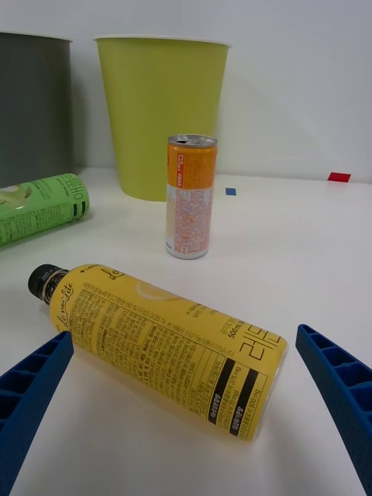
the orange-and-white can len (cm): 13.8
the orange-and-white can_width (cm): 5.0
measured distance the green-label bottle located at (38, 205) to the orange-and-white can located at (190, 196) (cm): 19.0
